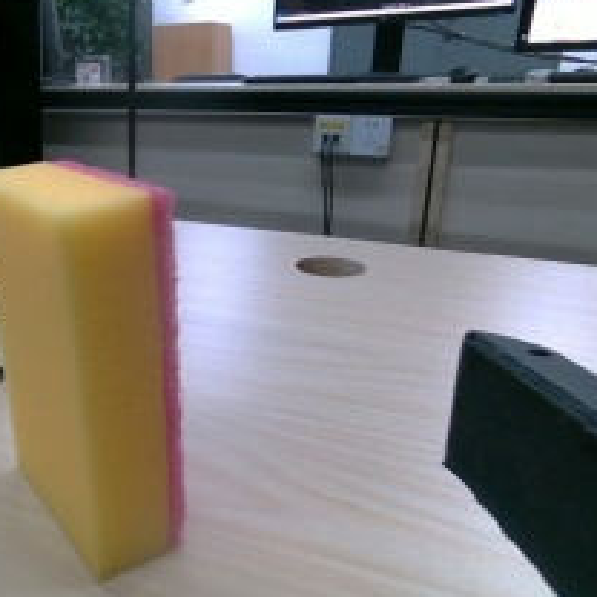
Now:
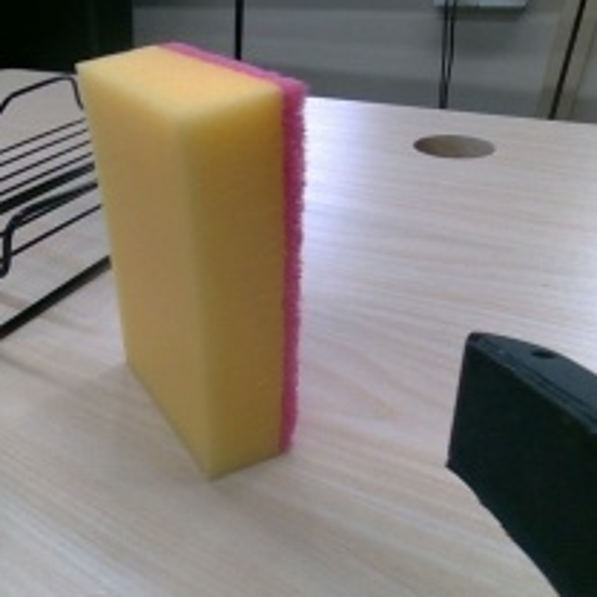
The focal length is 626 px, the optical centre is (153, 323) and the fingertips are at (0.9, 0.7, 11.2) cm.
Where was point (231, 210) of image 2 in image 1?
[107, 302]
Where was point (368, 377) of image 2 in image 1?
[256, 473]
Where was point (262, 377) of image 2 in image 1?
[147, 469]
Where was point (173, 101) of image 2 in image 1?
[53, 204]
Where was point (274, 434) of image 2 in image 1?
[162, 527]
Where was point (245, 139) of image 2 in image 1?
[118, 237]
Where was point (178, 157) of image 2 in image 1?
[58, 253]
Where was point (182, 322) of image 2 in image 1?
[65, 414]
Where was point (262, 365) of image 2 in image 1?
[146, 456]
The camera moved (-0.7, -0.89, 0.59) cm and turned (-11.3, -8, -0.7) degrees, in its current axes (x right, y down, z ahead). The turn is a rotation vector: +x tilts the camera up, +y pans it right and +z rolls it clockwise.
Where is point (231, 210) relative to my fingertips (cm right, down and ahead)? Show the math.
In image 1: (107, 302)
Lens distortion: small
Without the rotation = (107, 302) rotated by (11.3, 8, 0.7) degrees = (196, 176)
Shift in x = 196 - 231 = -35 px
Pixels from centre = 196 - 153 = 43 px
Depth = (focal length * move right - pixels from centre * move ahead) / shift = (626 * (-0.7) - 43 * 0.59) / (-35) = (-438.2 - 25.37) / (-35) = -463.57 / (-35) = 13.2 cm
Right of the camera = (x - centre x) * depth / focal length = (231 - 153) * 13.2 / 626 = 1.6 cm
Down from the camera = (y - centre y) * depth / focal length = (210 - 323) * 13.2 / 626 = -2.4 cm
Offset = (right, down, depth) - fingertips = (1.6, -2.4, 13.2) - (0.9, 0.7, 11.2) = (0.7, -3.1, 2.0) cm
Between the fingers? no
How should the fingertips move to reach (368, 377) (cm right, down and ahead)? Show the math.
In image 1: (256, 473)
Lens distortion: small
Without the rotation = (256, 473) rotated by (11.3, 8, 0.7) degrees = (343, 351)
Shift in y = 351 - 377 = -26 px
Pixels from centre = 351 - 323 = 28 px
Depth = (focal length * move down - pixels from centre * move ahead) / shift = (626 * (-0.89) - 28 * 0.59) / (-26) = (-557.14 - 16.52) / (-26) = -573.66 / (-26) = 22.1 cm
Right of the camera = (x - centre x) * depth / focal length = (368 - 153) * 22.1 / 626 = 7.6 cm
Down from the camera = (y - centre y) * depth / focal length = (377 - 323) * 22.1 / 626 = 1.9 cm
Offset = (right, down, depth) - fingertips = (7.6, 1.9, 22.1) - (0.9, 0.7, 11.2) = (6.7, 1.2, 10.9) cm
Between the fingers? no
